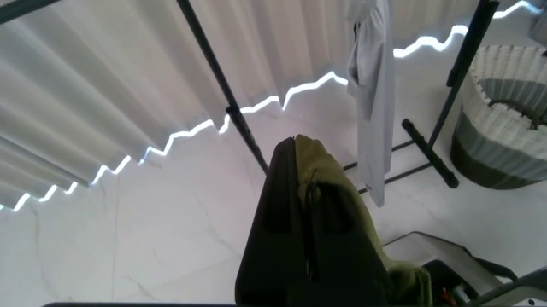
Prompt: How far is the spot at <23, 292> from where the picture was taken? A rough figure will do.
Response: I'd estimate 1.4 metres.

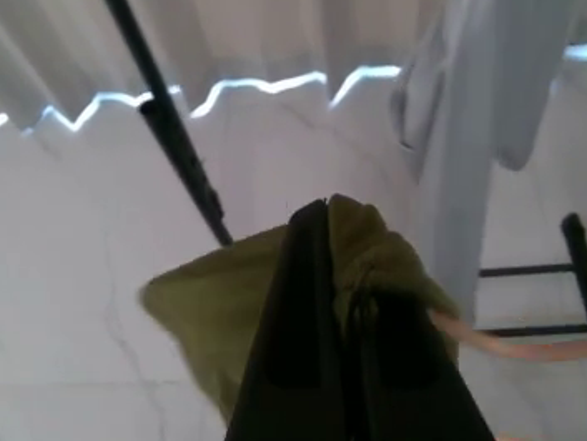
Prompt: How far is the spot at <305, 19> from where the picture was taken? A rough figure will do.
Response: I'd estimate 1.4 metres.

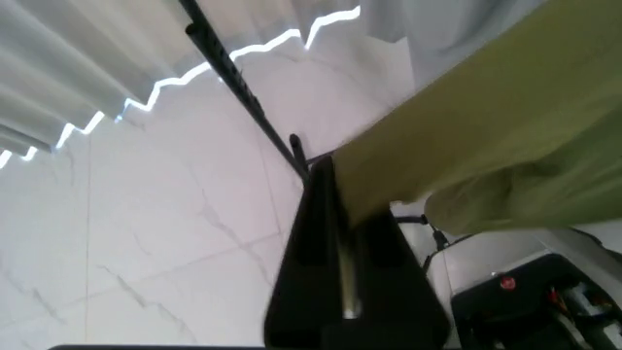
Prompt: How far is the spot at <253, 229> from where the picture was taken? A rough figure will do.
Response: I'd estimate 1.1 metres.

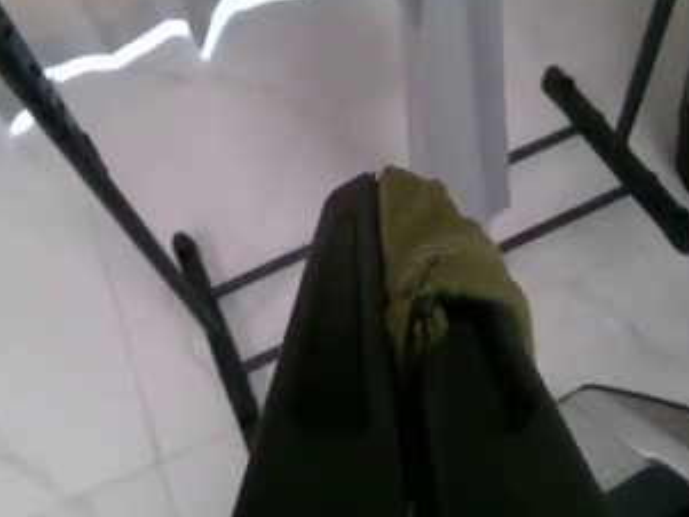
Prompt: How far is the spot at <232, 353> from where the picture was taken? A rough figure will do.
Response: I'd estimate 1.1 metres.

